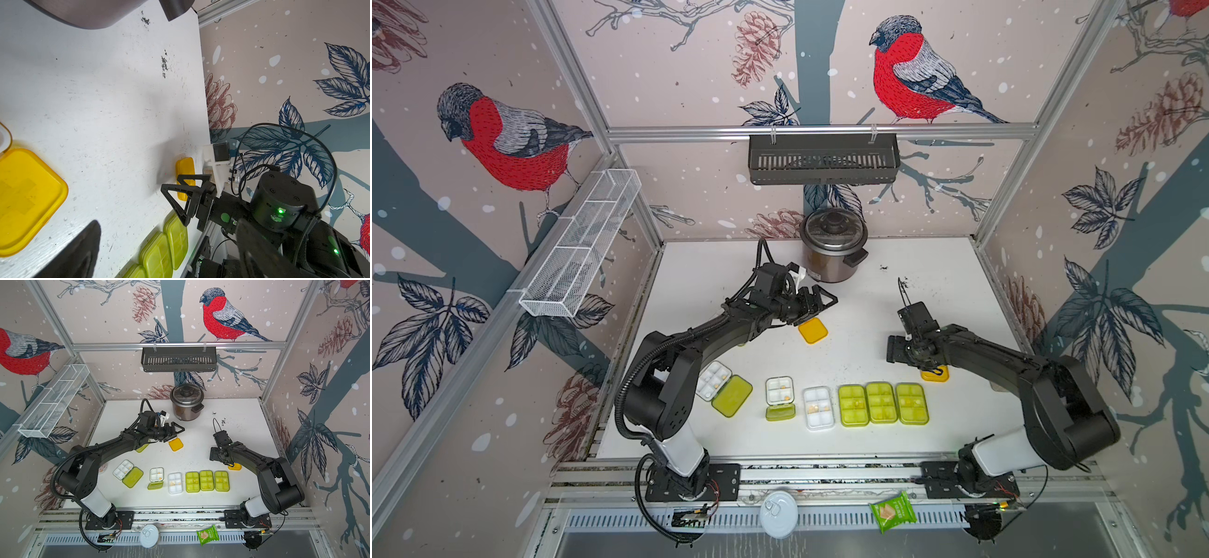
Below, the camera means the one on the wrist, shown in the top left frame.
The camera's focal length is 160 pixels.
lateral delta fingertips to the orange-lidded pillbox at pixel (x=0, y=201)
[m] Answer in JSON. Positive means left.
=> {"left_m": 0.148}
If the hand keeps moving straight where it points, how far until the fingertips are level with the orange-lidded pillbox at pixel (x=0, y=201)? [m] Answer in JSON.
=> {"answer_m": 0.037}
